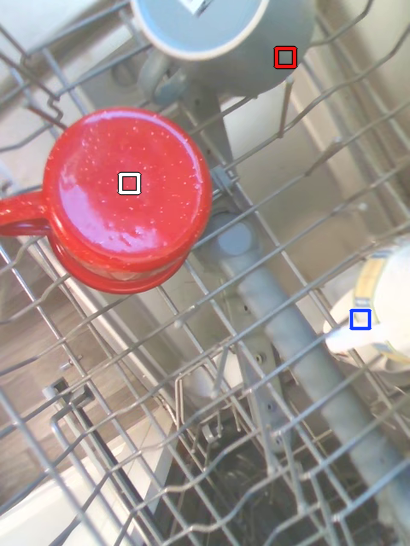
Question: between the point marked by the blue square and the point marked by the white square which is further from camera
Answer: the point marked by the blue square

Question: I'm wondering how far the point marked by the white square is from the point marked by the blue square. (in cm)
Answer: about 16.0 cm

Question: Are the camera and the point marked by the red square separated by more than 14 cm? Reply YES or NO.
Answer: YES

